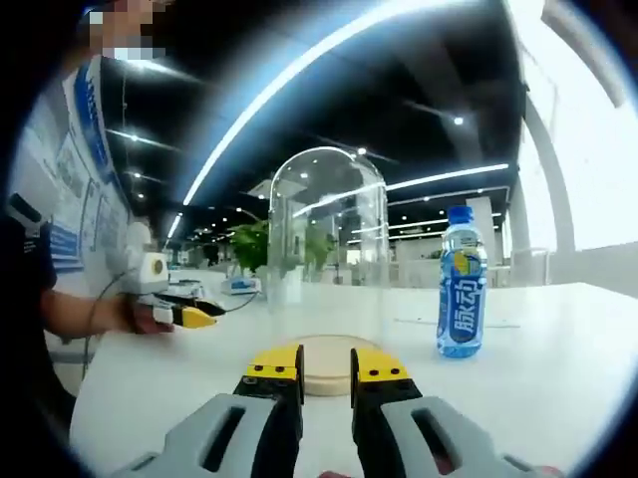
Q1. farther from camera: pixel (x=500, y=305) or pixel (x=306, y=113)?
A1. pixel (x=306, y=113)

Q2. How far from the camera would you say pixel (x=472, y=148) is (feet)? Digits only.
A2. 8.7

Q3. quick q: pixel (x=191, y=125) under 5ft from the cam? (Y/N)
A3. N

Q4. Please report the distance between the lens and pixel (x=153, y=193). Report lengths in feet. Digits only.
A4. 12.3

Q5. Tell me the distance from the camera to pixel (x=422, y=222). Report lengths in feet. Digits only.
A5. 15.5

Q6. what is distance of pixel (x=263, y=104) to the camera
Report lengths in feet. Digits only.
A6. 6.3

